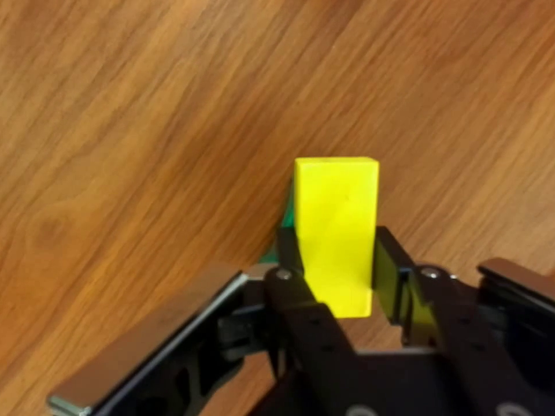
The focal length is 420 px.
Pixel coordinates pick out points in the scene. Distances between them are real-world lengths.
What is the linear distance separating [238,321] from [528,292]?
0.080m

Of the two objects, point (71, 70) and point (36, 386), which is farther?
point (36, 386)

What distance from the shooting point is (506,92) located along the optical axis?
0.647 feet

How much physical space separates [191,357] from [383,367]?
0.043 m

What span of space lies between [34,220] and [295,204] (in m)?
0.123

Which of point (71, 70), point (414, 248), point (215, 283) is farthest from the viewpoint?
point (414, 248)

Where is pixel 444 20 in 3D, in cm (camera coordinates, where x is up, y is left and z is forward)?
(8.2, -7.3, 18.7)

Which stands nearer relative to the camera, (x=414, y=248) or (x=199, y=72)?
(x=199, y=72)

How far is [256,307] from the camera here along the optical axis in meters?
0.118

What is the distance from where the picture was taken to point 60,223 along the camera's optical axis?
194 mm

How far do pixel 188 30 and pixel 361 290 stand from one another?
129 millimetres

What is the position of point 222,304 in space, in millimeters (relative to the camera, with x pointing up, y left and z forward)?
(-25, 14, 111)

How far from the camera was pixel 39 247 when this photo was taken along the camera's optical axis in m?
0.196

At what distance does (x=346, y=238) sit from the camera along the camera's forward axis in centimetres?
16.2

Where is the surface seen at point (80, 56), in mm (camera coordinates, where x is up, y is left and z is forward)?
(65, 84, 179)

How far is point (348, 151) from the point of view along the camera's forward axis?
0.197 meters

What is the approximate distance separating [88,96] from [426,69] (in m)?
0.149

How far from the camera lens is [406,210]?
8.15 inches

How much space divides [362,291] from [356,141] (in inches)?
2.77

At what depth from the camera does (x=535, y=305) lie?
113mm

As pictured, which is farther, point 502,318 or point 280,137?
point 280,137

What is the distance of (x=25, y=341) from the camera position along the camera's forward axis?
0.680ft

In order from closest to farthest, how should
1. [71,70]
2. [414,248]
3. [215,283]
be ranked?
1. [215,283]
2. [71,70]
3. [414,248]
